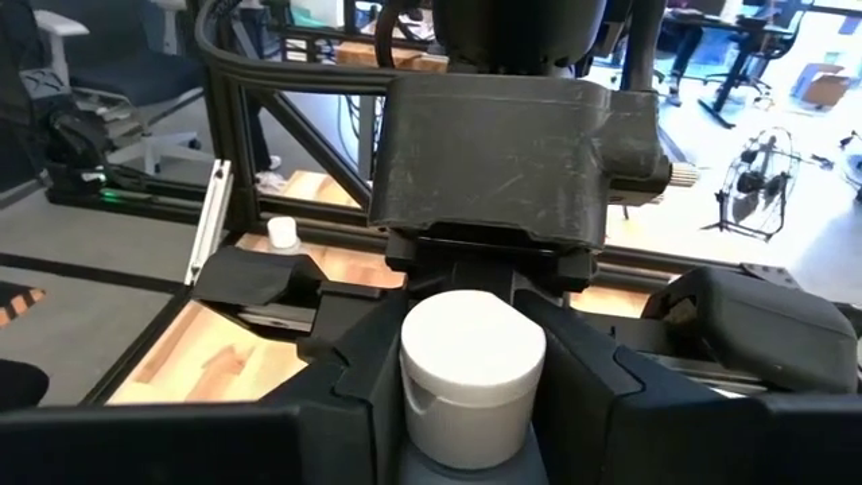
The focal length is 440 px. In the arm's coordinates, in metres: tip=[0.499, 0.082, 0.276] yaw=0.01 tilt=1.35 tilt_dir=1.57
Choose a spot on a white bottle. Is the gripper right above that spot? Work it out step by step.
White bottle: pixel (472, 342)
Going straight down, the gripper lands at: (471, 312)
Gap right in the image ≈ -0.004 m
Gap up in the image ≈ -0.027 m
Image right, in the arm's axes = (cos(yaw), sin(yaw)) = (cos(0.01), sin(0.01)) = (1.000, 0.010)
Image up, in the arm's axes = (-sin(yaw), cos(yaw)) = (-0.010, 1.000)
Move = gap right · image right + gap up · image up = -0.004 · (1.000, 0.010) + (-0.027) · (-0.010, 1.000) = (-0.004, -0.027) m
New position = tip + move = (0.499, 0.082) + (-0.004, -0.027) = (0.495, 0.055) m
Distance to move = √((-0.004)² + (-0.027)²) = 0.027 m
Lined up (within 0.02 m)? 0.027 ≥ 0.02, so no
